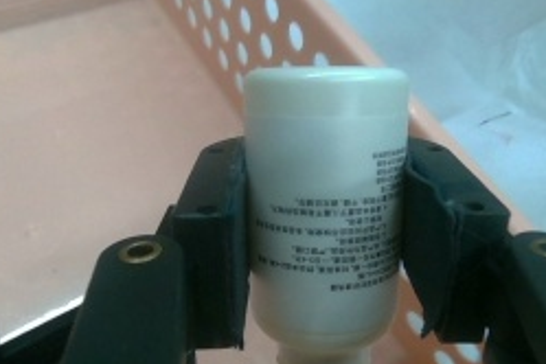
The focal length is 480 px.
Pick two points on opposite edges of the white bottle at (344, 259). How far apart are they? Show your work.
True size ~ 3.0 cm
Endpoints: (253, 259), (397, 259)
Size in the image = 397 - 253 = 144 px
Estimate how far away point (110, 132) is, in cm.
20.4
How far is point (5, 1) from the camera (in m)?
0.231
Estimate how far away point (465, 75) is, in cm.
25.2
